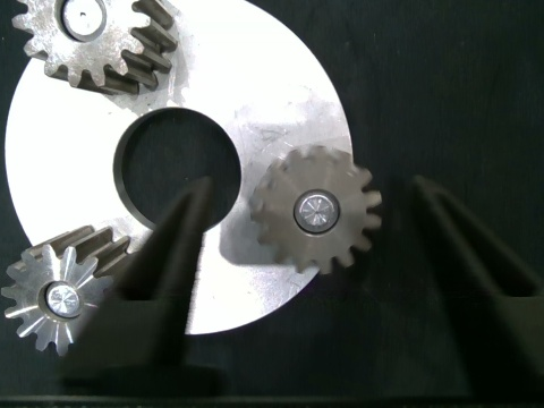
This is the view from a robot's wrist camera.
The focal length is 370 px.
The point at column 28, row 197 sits 0.150 m from the camera.
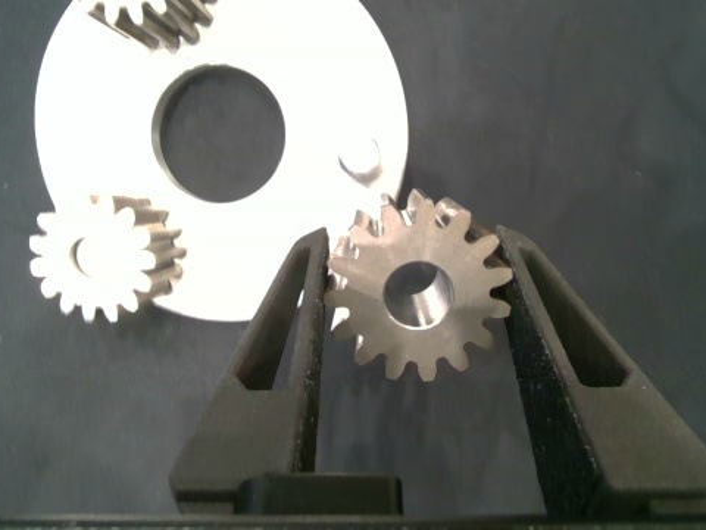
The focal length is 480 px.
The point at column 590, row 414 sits 0.071 m from the camera.
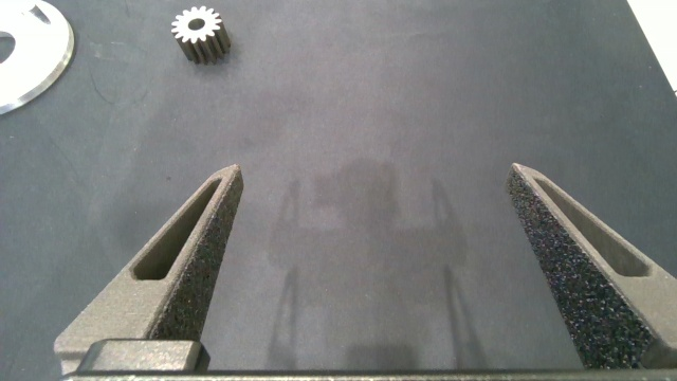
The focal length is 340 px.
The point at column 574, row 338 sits 0.087 m from the camera.
